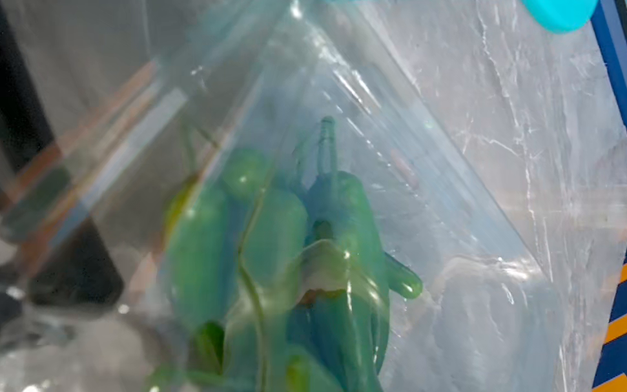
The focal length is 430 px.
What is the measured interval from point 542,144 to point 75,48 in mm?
337

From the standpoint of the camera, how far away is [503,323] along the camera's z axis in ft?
1.046

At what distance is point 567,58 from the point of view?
386 millimetres

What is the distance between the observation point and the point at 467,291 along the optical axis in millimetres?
288

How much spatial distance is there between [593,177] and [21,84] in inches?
18.90

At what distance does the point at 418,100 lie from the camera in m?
0.256

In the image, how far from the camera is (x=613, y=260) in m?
0.465

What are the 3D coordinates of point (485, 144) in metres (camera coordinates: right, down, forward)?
(0.119, -0.032, 0.302)

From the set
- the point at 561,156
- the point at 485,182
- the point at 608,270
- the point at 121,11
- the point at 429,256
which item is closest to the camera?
the point at 121,11

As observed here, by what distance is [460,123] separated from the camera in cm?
28.2

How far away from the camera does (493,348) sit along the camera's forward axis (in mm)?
309

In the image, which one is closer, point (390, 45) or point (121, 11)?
point (121, 11)

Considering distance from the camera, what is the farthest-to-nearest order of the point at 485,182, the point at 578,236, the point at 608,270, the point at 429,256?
the point at 608,270 > the point at 578,236 > the point at 485,182 > the point at 429,256

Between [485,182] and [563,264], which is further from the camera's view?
[563,264]

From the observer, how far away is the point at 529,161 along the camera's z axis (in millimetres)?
341

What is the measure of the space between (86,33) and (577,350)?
0.458 m

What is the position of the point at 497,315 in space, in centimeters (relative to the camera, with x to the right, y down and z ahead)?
(13.4, 8.1, 31.2)

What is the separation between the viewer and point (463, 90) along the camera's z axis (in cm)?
28.5

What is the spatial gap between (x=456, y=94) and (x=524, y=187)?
4.21 inches

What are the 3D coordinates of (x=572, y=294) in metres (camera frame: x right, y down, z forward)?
(0.239, 0.085, 0.397)

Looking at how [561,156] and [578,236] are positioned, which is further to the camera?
[578,236]

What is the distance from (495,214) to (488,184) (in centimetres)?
2.2

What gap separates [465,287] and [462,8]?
16.8 centimetres
